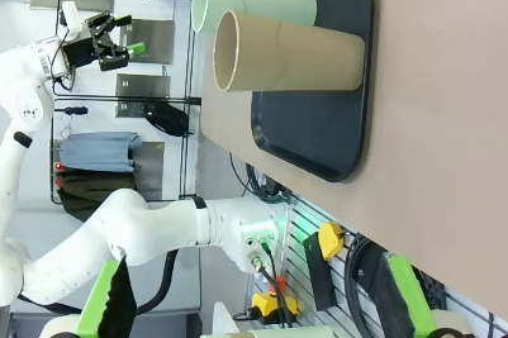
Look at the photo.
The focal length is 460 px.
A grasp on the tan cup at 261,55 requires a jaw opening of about 7.0 cm.
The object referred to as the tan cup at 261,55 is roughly 16.8 cm long.
